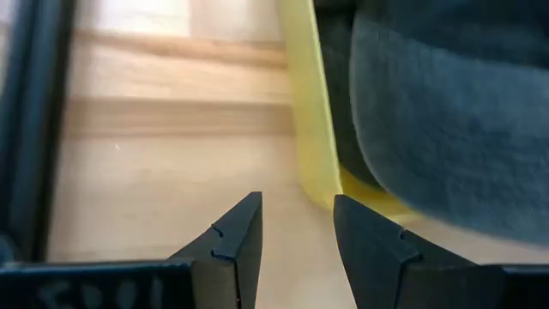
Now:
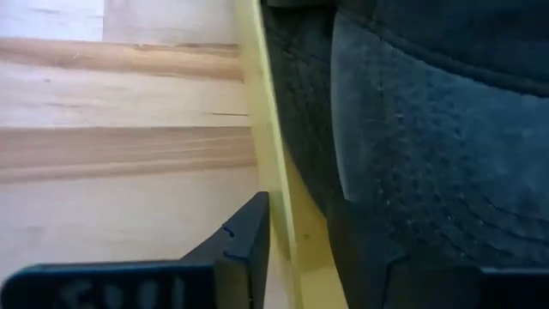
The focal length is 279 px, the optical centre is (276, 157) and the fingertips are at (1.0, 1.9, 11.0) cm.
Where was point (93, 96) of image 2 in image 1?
[182, 77]
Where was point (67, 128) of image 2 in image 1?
[163, 99]
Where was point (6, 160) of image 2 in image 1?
[122, 121]
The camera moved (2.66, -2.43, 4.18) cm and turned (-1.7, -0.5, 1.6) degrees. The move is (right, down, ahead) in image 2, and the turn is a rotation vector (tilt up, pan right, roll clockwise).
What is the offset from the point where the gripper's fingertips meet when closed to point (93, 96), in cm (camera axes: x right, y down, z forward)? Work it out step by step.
Same point in image 1: (182, 77)
Lens distortion: small
Without the rotation = (182, 77) rotated by (1.7, 0.5, -1.6) degrees = (182, 71)
Parallax in x = 182 - 93 = 89 px
Pixels from centre = 182 - 276 = -94 px
Depth = (focal length · move right - pixels from centre · move ahead) / parallax = (279 · 2.66 - (-94) · 4.18) / 89 = (742.14 - (-392.92)) / 89 = 1135.06 / 89 = 12.8 cm
Right of the camera = (x - centre x) · depth / focal length = (93 - 276) · 12.8 / 279 = -8.4 cm
Down from the camera = (y - centre y) · depth / focal length = (96 - 157) · 12.8 / 279 = -2.8 cm
Offset = (right, down, depth) - fingertips = (-8.4, -2.8, 12.8) - (1.0, 1.9, 11.0) = (-9.4, -4.7, 1.8) cm
If I closed now, would that point be between the fingertips? no
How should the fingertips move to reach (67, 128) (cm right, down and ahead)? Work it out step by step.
Same point in image 1: (163, 99)
Lens distortion: small
Without the rotation = (163, 99) rotated by (1.7, 0.5, -1.6) degrees = (163, 94)
Parallax in x = 163 - 67 = 96 px
Pixels from centre = 163 - 276 = -113 px
Depth = (focal length · move right - pixels from centre · move ahead) / parallax = (279 · 2.66 - (-113) · 4.18) / 96 = (742.14 - (-472.34)) / 96 = 1214.48 / 96 = 12.7 cm
Right of the camera ≈ -9.7 cm
Down from the camera ≈ -1.3 cm
Offset = (right, down, depth) - fingertips = (-9.7, -1.3, 12.7) - (1.0, 1.9, 11.0) = (-10.7, -3.2, 1.7) cm
If I closed now, would that point be between the fingertips? no
